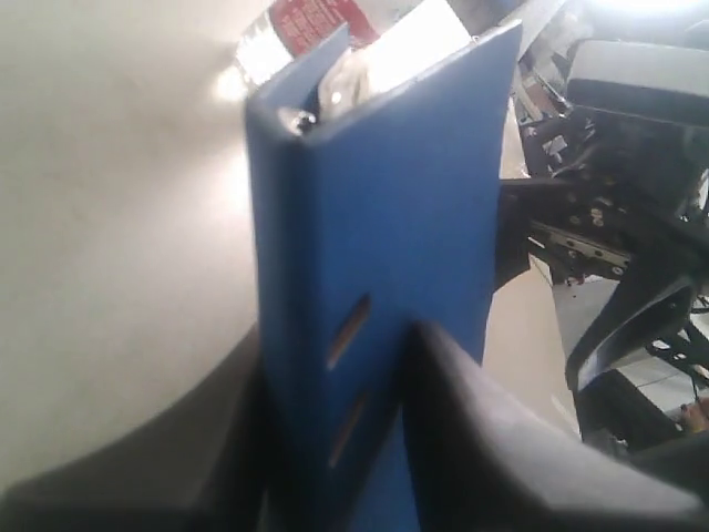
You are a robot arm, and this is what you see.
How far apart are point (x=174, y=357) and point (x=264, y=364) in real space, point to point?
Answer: About 5 in
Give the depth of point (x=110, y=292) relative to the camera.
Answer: About 8 in
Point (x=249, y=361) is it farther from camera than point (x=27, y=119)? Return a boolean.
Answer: False
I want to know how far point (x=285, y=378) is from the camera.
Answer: About 3 in
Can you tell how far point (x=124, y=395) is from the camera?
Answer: About 7 in
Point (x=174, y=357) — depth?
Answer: About 8 in
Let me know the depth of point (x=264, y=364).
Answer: About 4 in
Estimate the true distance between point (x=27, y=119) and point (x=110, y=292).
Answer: About 3 in
